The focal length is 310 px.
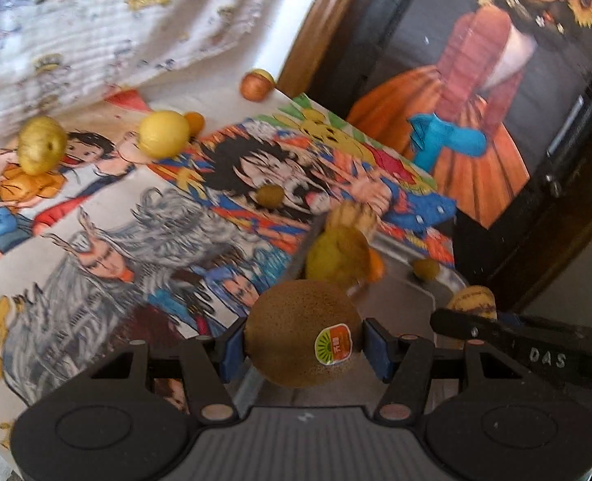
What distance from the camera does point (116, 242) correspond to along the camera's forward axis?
19.2cm

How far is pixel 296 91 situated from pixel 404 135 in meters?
0.364

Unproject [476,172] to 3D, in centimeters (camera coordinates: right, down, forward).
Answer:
(54.9, -21.4, 79.3)

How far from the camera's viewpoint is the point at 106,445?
1.58 inches

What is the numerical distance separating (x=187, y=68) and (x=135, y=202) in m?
0.326

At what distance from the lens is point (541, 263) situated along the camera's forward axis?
0.680 m

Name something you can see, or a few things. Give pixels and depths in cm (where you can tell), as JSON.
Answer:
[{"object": "yellow pear", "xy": [41, 148]}, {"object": "brown kiwi", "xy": [299, 330], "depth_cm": 12.0}, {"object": "lemon", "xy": [164, 132], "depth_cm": 26.7}, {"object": "small brown fruit", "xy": [269, 195], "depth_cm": 29.5}, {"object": "cartoon cloth", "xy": [112, 228], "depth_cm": 19.9}]

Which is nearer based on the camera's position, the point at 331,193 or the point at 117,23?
the point at 117,23

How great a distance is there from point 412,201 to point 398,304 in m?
0.207

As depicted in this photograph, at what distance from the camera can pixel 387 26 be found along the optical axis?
65.8 cm

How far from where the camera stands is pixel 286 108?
1.915 ft

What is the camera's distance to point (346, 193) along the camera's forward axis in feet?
1.312

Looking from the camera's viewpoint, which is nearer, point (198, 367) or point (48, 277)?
point (198, 367)

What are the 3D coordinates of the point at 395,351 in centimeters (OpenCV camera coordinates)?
(3.5, 3.9, 9.9)

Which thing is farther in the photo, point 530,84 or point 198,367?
point 530,84

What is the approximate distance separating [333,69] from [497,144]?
1.754 feet

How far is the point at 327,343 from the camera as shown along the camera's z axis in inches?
4.70

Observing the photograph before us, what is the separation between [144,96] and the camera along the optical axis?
14.83 inches
